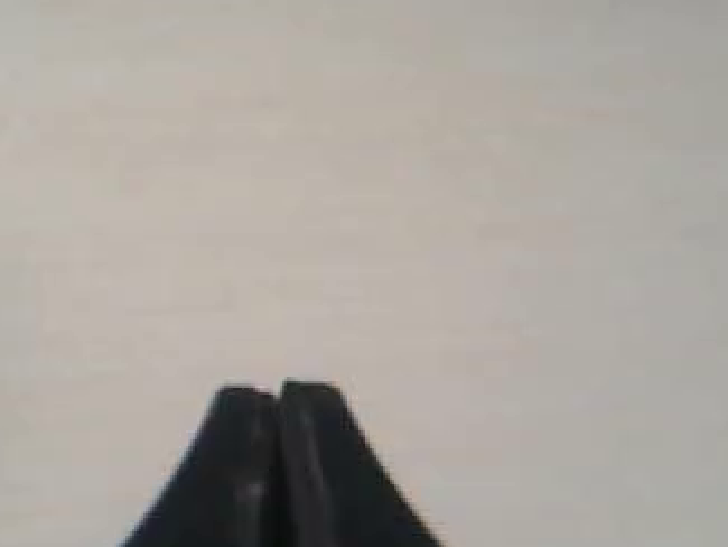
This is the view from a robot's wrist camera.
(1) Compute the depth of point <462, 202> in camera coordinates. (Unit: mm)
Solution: Point <462, 202> sits 467 mm from the camera.
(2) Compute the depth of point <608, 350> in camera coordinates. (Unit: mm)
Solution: Point <608, 350> sits 403 mm from the camera.
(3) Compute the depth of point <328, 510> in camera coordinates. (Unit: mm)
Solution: Point <328, 510> sits 91 mm from the camera.
